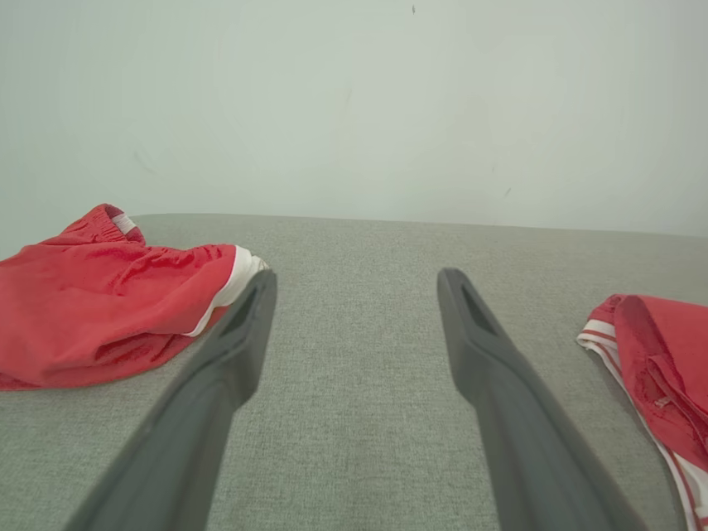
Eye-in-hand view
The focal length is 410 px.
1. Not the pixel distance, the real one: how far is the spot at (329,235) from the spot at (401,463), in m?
0.264 meters
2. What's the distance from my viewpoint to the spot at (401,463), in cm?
20.9 centimeters
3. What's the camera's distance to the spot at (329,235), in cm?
42.9 centimeters
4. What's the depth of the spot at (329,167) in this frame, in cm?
62.6 centimeters
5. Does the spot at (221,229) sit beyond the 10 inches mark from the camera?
yep
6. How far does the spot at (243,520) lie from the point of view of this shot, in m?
0.184 meters
